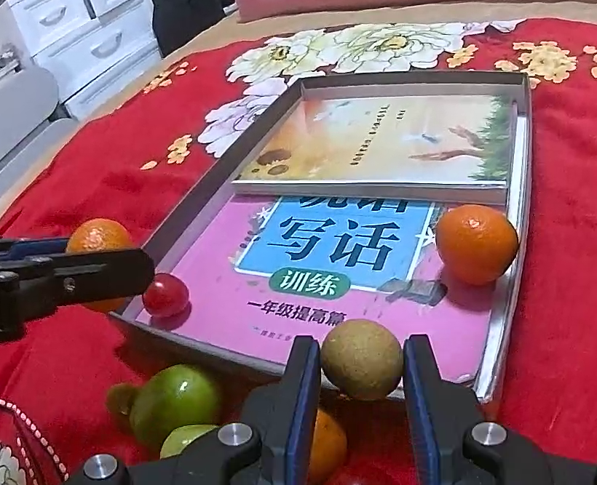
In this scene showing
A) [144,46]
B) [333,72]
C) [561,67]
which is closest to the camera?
[561,67]

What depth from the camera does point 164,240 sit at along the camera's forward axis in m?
0.304

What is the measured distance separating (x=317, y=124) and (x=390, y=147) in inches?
3.46

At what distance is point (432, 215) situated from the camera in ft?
0.892

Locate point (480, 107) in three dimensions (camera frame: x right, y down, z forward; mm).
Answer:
(151, -114, 340)

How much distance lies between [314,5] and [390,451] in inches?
30.78

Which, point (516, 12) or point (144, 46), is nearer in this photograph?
point (516, 12)

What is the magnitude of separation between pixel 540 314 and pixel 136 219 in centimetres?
33.7

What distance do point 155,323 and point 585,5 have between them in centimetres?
69.7

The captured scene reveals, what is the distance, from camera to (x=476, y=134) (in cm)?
31.4

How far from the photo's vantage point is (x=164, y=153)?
44.2cm

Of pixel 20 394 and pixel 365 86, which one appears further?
pixel 365 86

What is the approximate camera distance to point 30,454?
0.762 ft

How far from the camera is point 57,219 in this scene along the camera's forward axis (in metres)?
0.437

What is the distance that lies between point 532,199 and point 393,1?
1.860ft

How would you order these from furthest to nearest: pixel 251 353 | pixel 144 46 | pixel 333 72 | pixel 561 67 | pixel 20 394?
pixel 144 46, pixel 333 72, pixel 561 67, pixel 20 394, pixel 251 353

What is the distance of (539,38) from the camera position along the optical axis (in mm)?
398

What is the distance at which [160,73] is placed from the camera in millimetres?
753

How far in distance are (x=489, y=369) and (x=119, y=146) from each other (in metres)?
0.470

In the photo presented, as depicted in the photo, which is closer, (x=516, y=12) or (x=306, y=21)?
(x=516, y=12)

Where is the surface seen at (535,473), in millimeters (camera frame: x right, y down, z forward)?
(40, 41, 62)

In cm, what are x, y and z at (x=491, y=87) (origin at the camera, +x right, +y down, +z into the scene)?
(16.6, -13.7, 34.8)

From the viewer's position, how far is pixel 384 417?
0.182 meters
